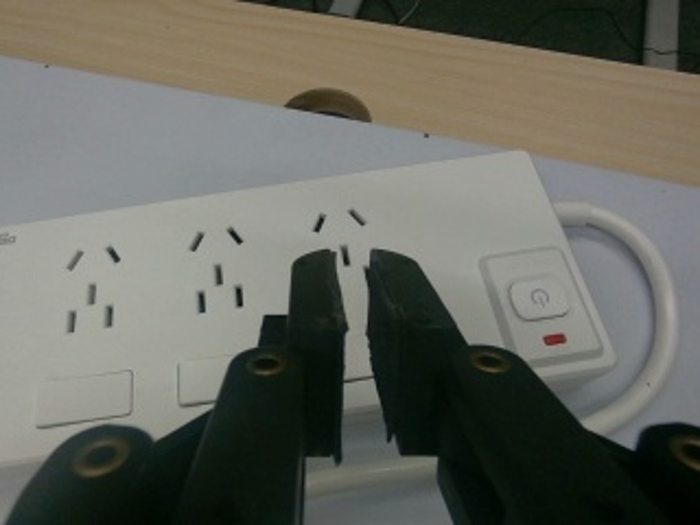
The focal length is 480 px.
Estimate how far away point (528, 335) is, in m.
0.146
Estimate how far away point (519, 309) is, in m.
0.149
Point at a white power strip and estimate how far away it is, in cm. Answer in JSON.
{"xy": [176, 329], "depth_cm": 15.5}
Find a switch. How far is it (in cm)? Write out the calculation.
Location: (541, 300)
Opposite edges: (511, 302), (566, 296)
Size in the image = √((566 − 511)² + (302 − 296)²) = 55 px
Physical size ≈ 1.7 cm
Depth = focal length × physical size / size in the image = 480 × 1.7 / 55 = 14.8 cm
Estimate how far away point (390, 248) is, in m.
0.164
